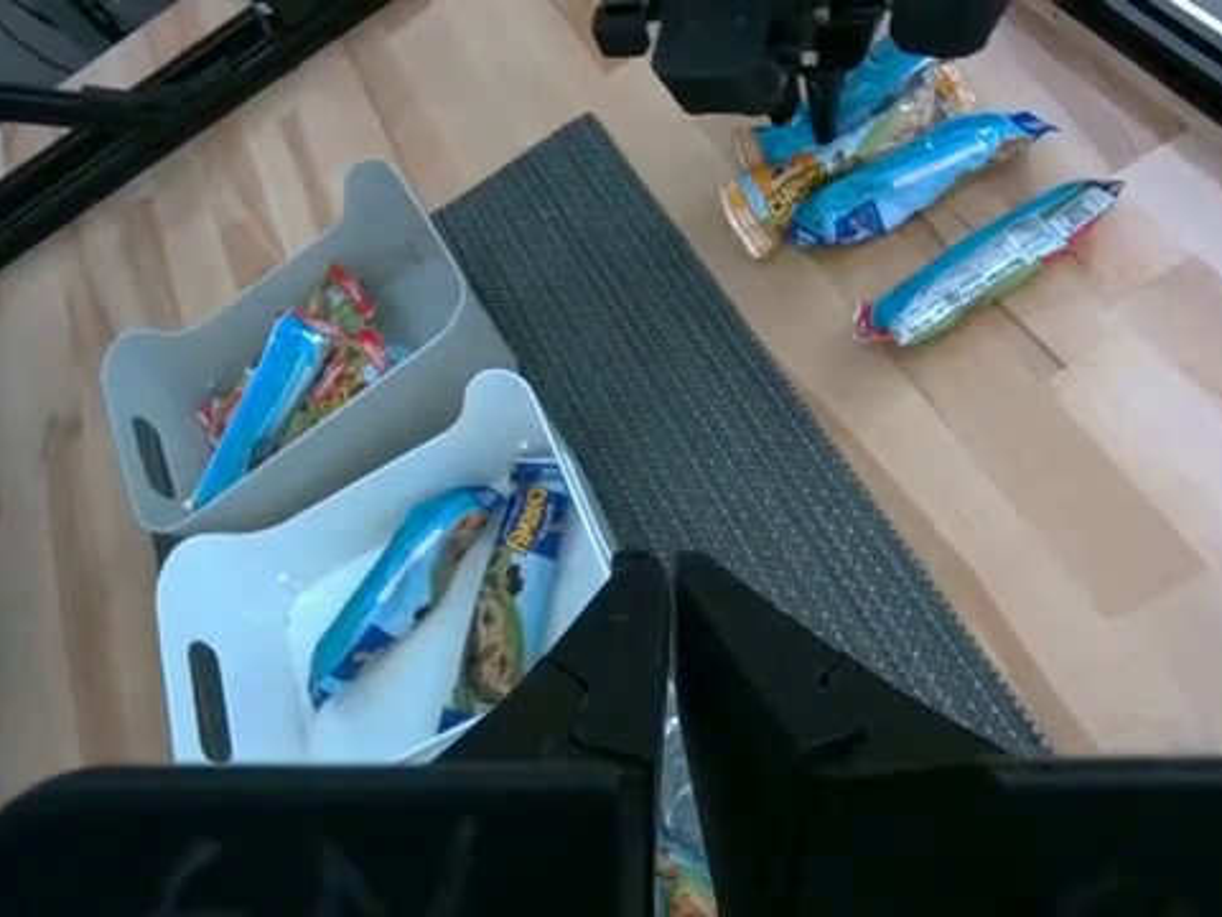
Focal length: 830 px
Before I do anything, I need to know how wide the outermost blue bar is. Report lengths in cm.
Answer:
3.0
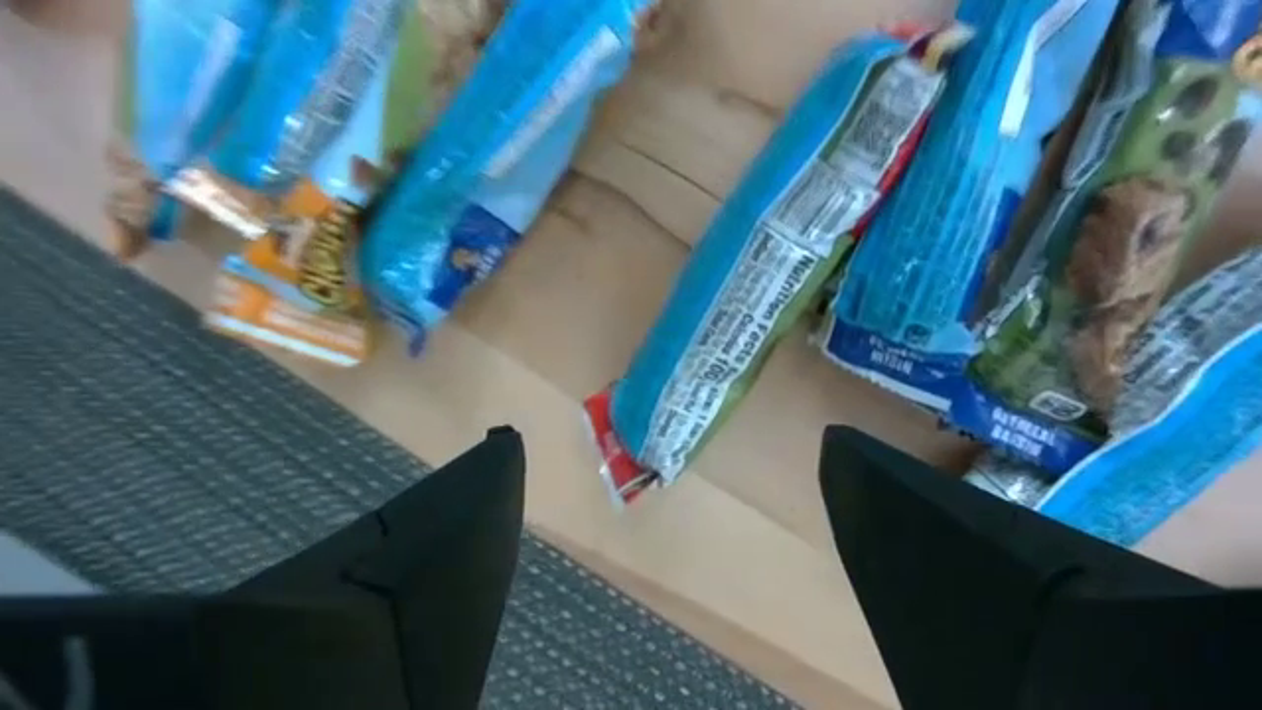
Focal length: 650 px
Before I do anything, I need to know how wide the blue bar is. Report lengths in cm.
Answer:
3.0
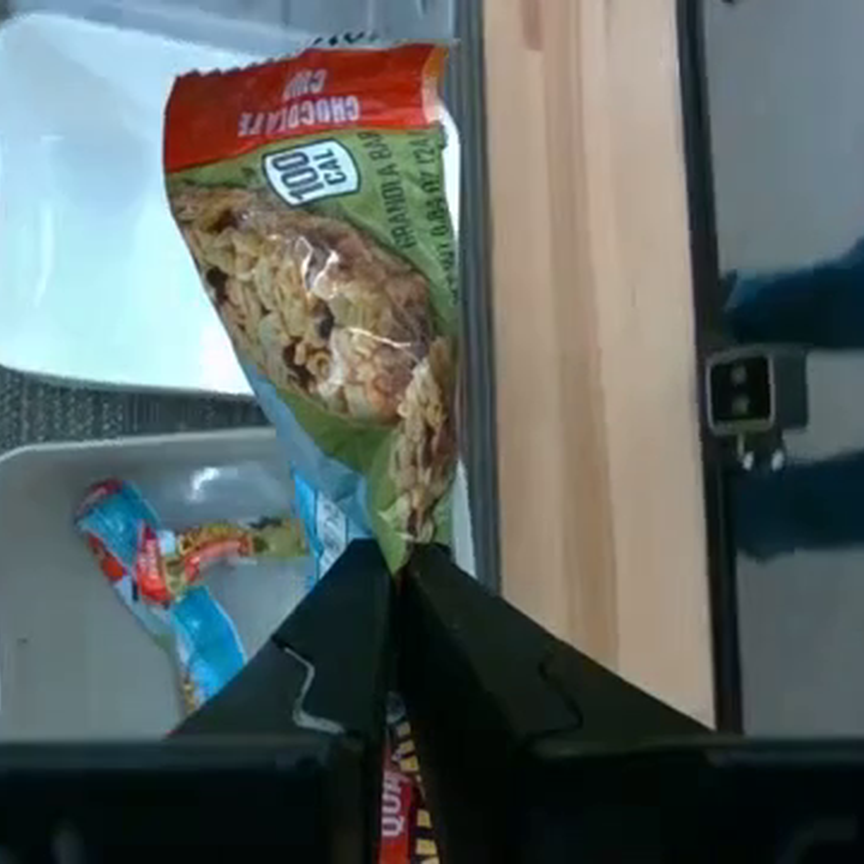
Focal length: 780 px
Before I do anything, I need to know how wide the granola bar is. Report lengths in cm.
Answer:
3.0
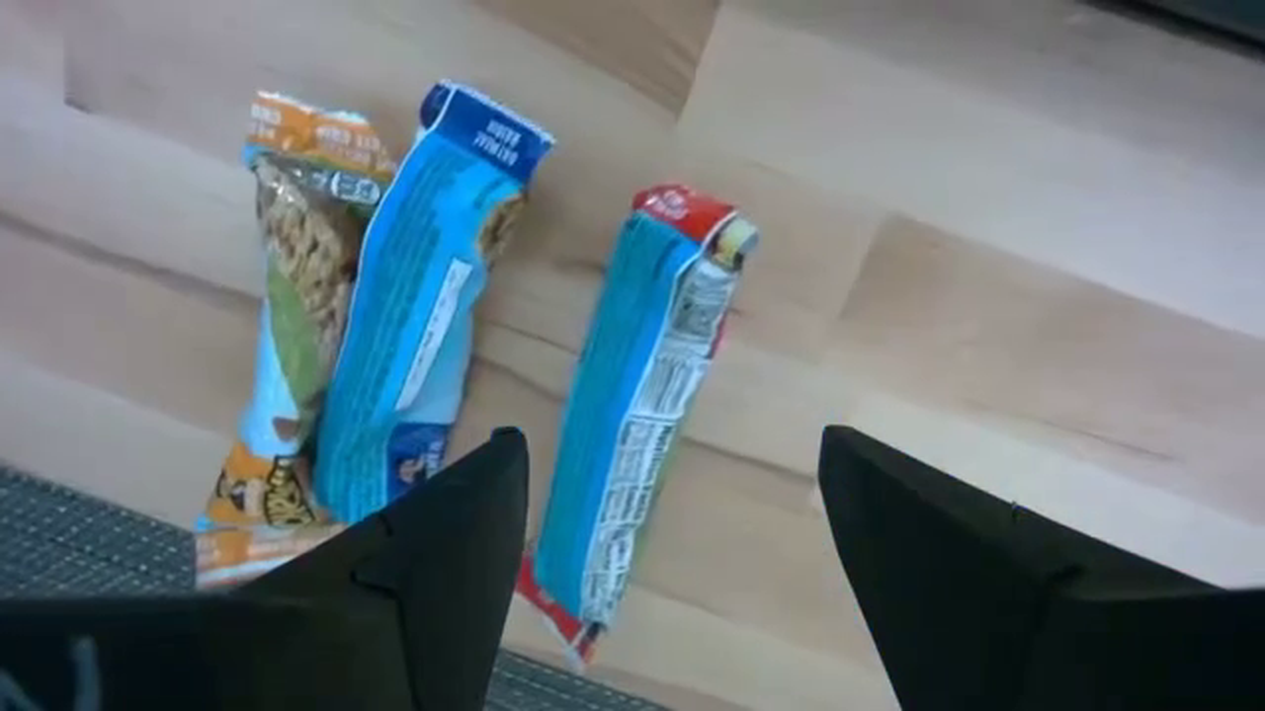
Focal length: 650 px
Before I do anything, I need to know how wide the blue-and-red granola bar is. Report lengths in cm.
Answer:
2.9
